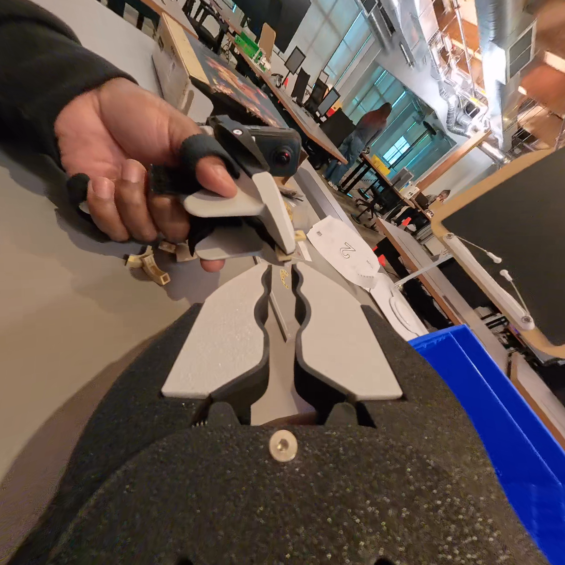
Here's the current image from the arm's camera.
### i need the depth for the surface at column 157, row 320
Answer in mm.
183 mm

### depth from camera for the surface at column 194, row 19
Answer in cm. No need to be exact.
314 cm

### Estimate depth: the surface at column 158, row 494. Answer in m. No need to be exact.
0.04 m

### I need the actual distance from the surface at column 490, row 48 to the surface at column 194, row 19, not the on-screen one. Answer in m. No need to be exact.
3.88 m

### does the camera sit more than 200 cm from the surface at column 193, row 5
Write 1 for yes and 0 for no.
1

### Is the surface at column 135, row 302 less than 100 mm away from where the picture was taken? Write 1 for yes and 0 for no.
0

